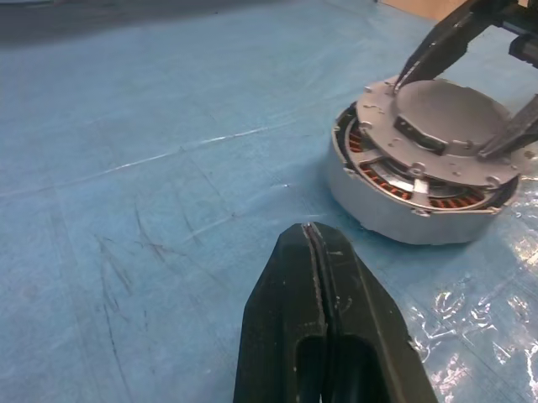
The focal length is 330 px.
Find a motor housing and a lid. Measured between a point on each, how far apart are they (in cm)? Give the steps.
Motor housing: at (395, 214), depth ≈ 15.4 cm
Lid: at (437, 125), depth ≈ 16.7 cm
Gap in the image plane ≈ 5.3 cm
Depth gap = 16.7 - 15.4 = 1.3 cm
Straight-line distance = √(gap in the image plane² + depth gap²) = √(5.3² + 1.3²) = 5.5 cm
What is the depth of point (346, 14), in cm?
45.7
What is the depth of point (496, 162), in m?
0.160
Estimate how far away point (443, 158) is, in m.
0.161
